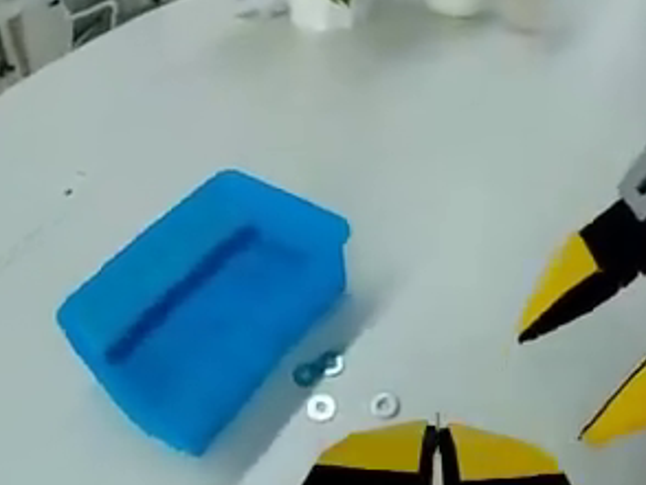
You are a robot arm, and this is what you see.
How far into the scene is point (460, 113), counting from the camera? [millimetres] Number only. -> 446
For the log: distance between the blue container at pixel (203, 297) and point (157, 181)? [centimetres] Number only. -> 17.0
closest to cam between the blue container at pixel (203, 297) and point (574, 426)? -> point (574, 426)
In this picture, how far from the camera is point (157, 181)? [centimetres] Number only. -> 43.8
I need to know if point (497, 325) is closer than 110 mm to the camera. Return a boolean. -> False
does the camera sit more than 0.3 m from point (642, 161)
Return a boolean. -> False
